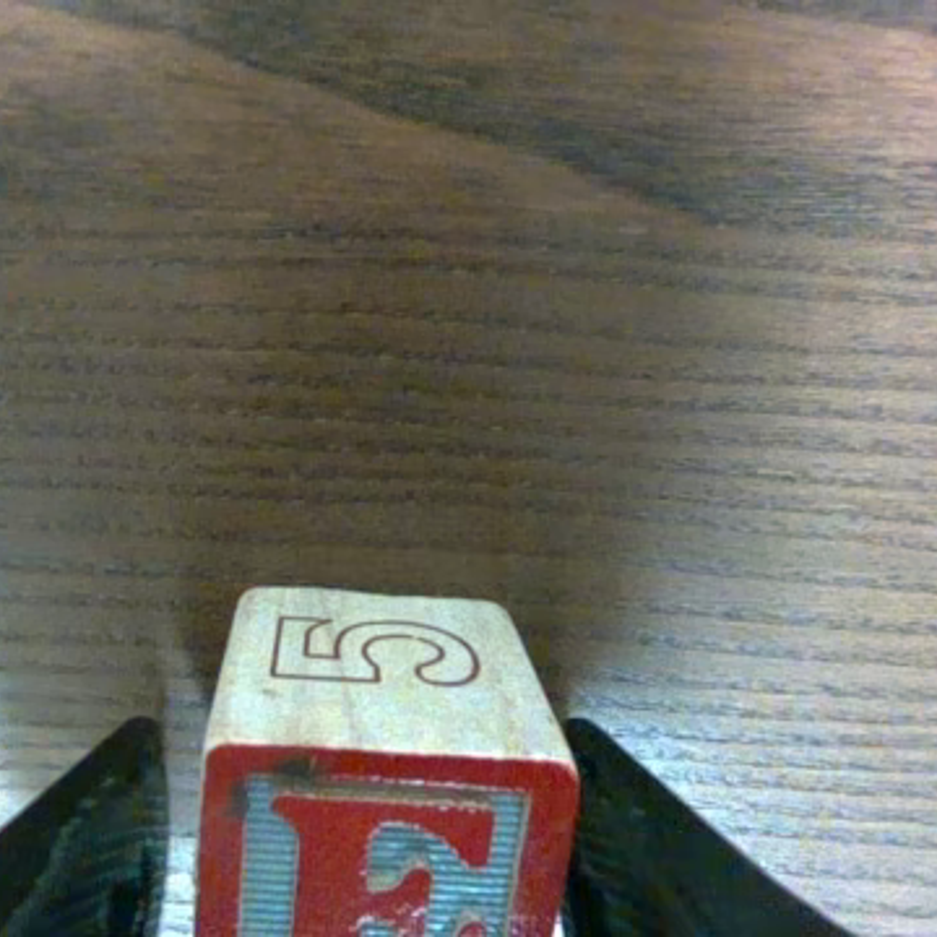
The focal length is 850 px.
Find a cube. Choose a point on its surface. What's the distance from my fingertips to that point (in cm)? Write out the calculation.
Where the fingertips would meet: pixel (338, 768), depth ≈ 9.5 cm
Cube: pixel (389, 776), depth ≈ 6.6 cm
Forward = object depth − fingertip depth = 6.6 − 9.5 = -2.9 cm
Right of the fingertips ≈ 0.4 cm
Down from the fingertips ≈ -1.0 cm
Total distance = √(forward² + right² + down²) = √((-2.9)² + 0.4² + (-1.0)²) = 3.1 cm
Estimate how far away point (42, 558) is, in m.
0.094
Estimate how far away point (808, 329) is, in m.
0.088
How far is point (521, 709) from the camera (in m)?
0.074
